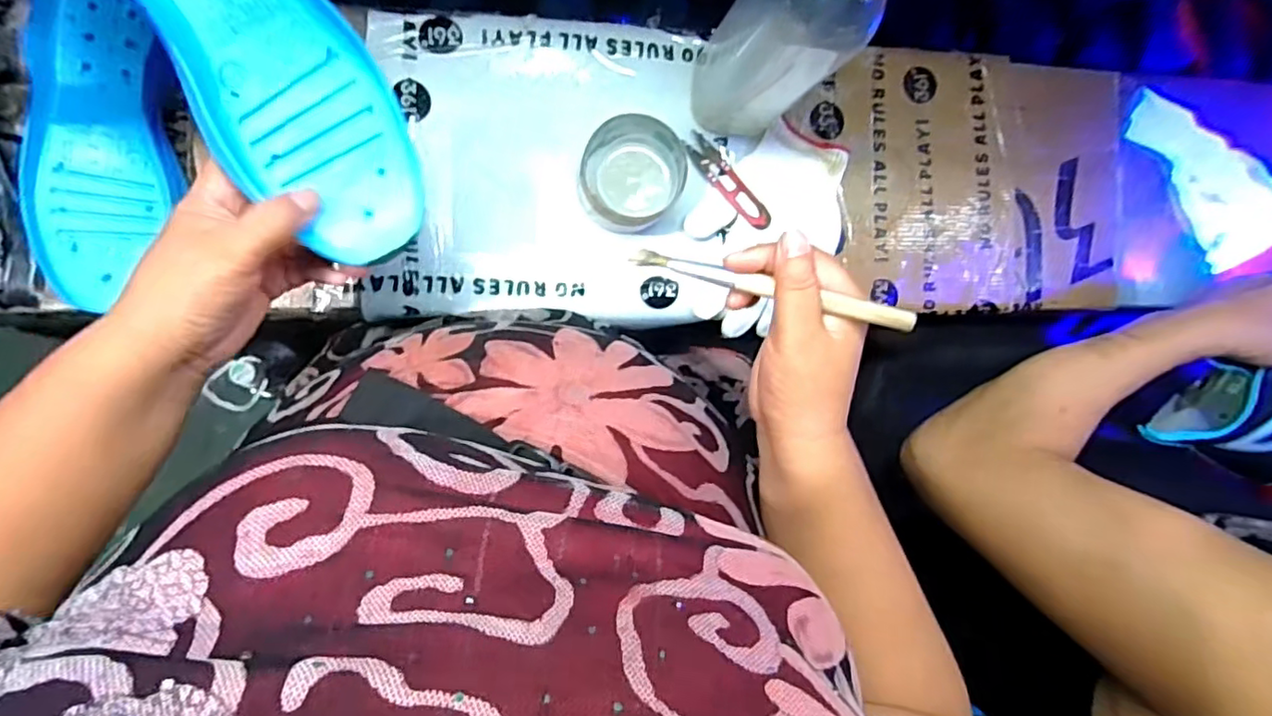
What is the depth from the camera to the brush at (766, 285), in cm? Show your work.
Edges: (637, 254), (915, 324)
True span across the line of sight: about 15.5 cm
Span in the image = sqrt((915 - 637)^2 + (324 - 254)^2) = 287 px
Focal length: about 610 px
Depth = focal length * true span / span in the image = 610 * 15.5 / 287 = 32.9 cm
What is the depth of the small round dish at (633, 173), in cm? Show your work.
Edges: (633, 113), (633, 232)
True span across the line of sight: about 9.7 cm
Span in the image = 232 - 113 = 119 px
Depth = focal length * true span / span in the image = 610 * 9.7 / 119 = 49.7 cm
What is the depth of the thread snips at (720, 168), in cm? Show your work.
Edges: (691, 131), (765, 229)
True span across the line of sight: about 10.6 cm
Span in the image = sqrt((765 - 691)^2 + (229 - 131)^2) = 123 px
Depth = focal length * true span / span in the image = 610 * 10.6 / 123 = 52.6 cm
